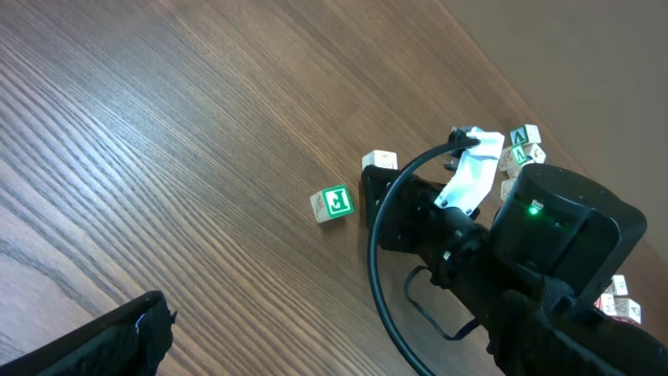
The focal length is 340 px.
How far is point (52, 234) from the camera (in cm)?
25.7
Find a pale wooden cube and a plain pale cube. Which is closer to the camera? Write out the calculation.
Pale wooden cube: at (525, 135), depth ≈ 51.5 cm
Plain pale cube: at (381, 158), depth ≈ 37.5 cm
Compare the depths: 37.5 < 51.5
Answer: plain pale cube
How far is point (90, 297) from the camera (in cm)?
25.8
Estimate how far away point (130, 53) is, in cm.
31.4
